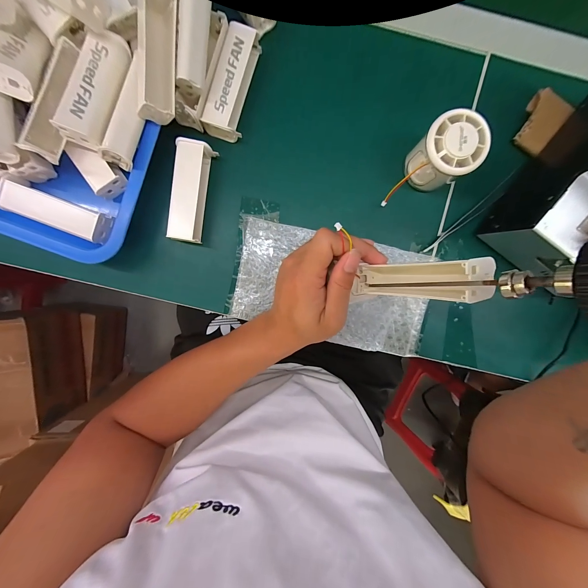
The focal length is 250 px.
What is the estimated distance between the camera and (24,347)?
686 mm

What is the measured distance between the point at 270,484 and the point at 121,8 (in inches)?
17.31

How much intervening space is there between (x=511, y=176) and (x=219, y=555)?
43.7 cm

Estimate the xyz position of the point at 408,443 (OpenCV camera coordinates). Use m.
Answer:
(0.400, 0.523, 0.890)

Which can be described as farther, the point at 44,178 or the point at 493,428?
the point at 44,178

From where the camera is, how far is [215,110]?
0.260 metres

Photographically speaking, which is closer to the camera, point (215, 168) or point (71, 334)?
point (215, 168)

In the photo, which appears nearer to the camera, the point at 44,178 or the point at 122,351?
the point at 44,178

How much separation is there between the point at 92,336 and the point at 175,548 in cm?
94.4

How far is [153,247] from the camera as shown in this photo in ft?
0.915

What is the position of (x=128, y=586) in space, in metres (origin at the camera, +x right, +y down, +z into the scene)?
(-0.093, 0.164, 0.143)

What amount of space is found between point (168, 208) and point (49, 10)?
182 mm

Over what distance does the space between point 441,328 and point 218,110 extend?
0.344 meters

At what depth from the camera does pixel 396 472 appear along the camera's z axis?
886mm

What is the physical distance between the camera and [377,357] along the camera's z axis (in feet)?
1.531

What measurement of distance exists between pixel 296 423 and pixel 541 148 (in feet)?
1.339

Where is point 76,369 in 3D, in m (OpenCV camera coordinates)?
(-0.707, 0.246, 0.828)

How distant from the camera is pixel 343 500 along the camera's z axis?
23.7 cm

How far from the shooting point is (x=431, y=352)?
308 millimetres

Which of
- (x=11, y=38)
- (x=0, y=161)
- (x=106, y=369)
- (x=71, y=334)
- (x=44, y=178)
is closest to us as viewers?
(x=11, y=38)

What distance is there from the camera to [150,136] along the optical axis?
25.5 centimetres

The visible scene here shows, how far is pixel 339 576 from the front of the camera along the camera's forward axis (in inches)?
6.89

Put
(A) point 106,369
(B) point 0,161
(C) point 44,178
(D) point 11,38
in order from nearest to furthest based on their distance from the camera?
(D) point 11,38 → (B) point 0,161 → (C) point 44,178 → (A) point 106,369
